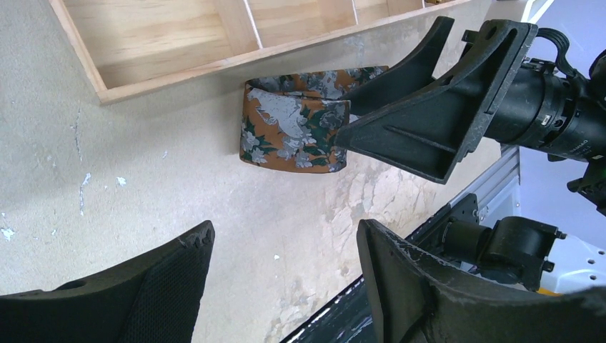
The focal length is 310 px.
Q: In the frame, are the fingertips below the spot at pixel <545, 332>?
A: no
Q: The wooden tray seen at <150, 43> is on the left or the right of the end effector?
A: left
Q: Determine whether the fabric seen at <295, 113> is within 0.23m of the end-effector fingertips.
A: yes
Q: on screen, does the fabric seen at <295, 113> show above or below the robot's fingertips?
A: above
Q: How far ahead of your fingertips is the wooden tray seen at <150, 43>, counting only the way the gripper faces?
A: about 0.145m
